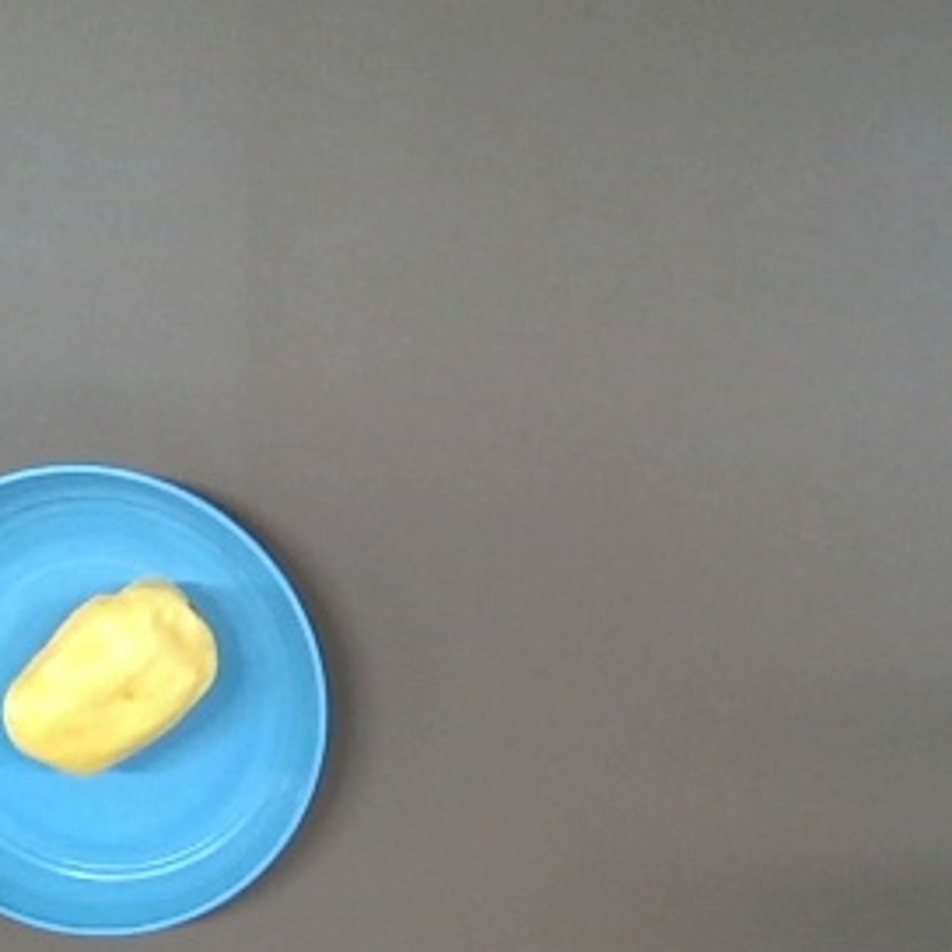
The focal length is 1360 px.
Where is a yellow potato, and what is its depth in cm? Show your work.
Pixel: (124, 666)
Opposite edges: (34, 757), (188, 604)
Apparent size = sqrt((188 - 34)**2 + (757 - 604)**2) = 217 px
Real size ~ 8.5 cm
Depth = focal length * real size / apparent size = 1360 * 8.5 / 217 = 53.3 cm
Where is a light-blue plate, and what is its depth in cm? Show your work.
Pixel: (141, 848)
Opposite edges: (91, 467), (91, 932)
Apparent size = 932 - 467 = 465 px
Real size ~ 19.8 cm
Depth = focal length * real size / apparent size = 1360 * 19.8 / 465 = 57.9 cm
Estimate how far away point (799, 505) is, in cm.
54.8
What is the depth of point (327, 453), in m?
0.555
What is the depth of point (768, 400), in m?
0.541
